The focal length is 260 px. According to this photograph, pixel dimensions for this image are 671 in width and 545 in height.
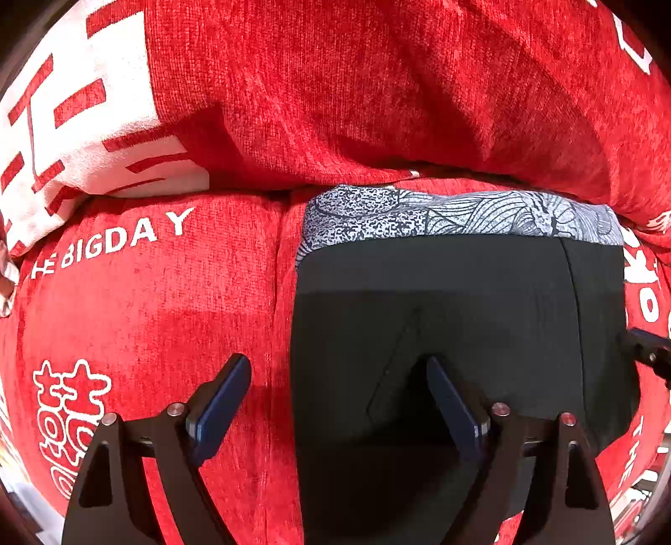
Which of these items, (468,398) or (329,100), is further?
(329,100)

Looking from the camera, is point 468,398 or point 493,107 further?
point 493,107

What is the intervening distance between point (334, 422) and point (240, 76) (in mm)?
183

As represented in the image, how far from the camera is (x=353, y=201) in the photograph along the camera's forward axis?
13.0cm

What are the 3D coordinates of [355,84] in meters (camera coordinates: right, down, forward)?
(0.011, -0.125, 0.125)

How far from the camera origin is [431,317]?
0.346 feet

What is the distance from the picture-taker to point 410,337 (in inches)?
4.12

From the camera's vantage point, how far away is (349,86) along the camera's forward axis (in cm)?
12.8

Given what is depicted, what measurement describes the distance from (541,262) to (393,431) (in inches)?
4.60

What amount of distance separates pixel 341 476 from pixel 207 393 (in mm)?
67

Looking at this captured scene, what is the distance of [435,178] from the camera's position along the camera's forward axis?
0.206 meters

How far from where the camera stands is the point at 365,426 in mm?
97

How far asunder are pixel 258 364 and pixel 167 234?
0.135 m

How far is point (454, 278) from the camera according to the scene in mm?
108

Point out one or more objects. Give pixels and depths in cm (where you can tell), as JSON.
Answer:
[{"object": "grey-and-white patterned band", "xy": [475, 215]}, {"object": "white-and-red printed cushion", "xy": [71, 138]}, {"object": "red back cushion", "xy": [378, 84], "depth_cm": 12.3}]

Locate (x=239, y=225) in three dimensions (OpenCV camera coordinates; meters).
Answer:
(-0.081, -0.049, 0.200)

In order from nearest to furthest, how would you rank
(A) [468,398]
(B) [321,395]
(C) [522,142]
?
(A) [468,398] < (B) [321,395] < (C) [522,142]

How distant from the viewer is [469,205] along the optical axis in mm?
119
